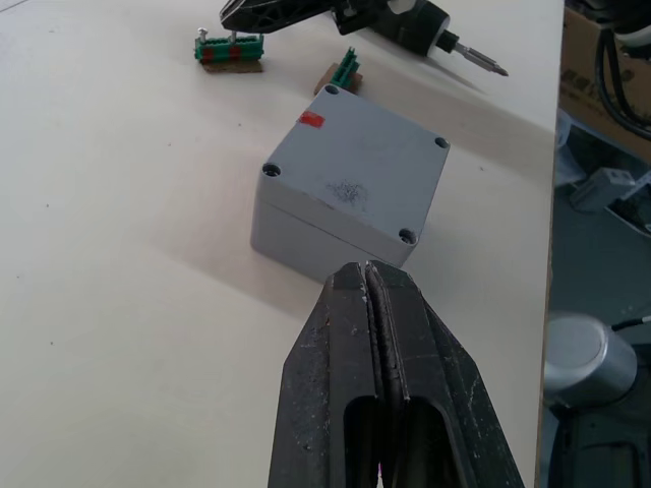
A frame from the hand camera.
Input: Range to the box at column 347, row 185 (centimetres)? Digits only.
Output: 17.7
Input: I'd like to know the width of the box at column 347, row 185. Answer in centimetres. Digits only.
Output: 7.3
